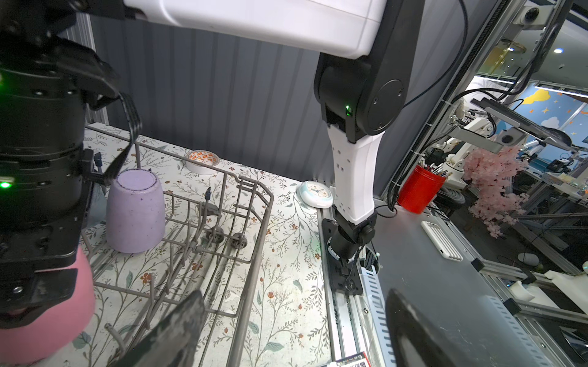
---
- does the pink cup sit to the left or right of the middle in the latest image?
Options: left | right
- left
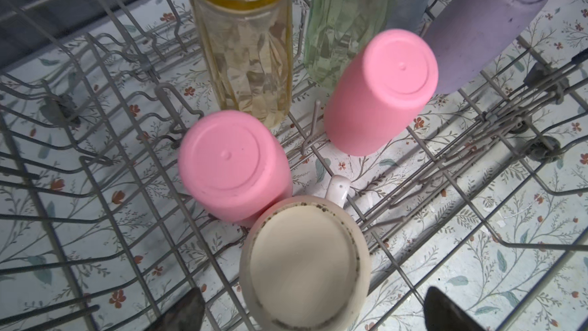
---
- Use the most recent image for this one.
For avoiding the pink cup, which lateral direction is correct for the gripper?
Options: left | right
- left
